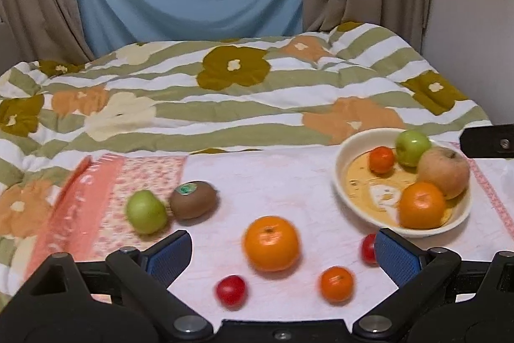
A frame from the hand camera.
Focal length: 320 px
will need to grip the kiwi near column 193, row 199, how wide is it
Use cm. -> 6.2 cm
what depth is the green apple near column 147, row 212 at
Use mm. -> 337 mm
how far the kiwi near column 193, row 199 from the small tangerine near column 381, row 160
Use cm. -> 24.8 cm
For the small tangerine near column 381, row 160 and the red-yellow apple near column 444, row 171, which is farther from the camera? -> the small tangerine
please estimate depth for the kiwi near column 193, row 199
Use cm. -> 36.1 cm
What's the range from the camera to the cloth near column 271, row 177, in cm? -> 43.2 cm
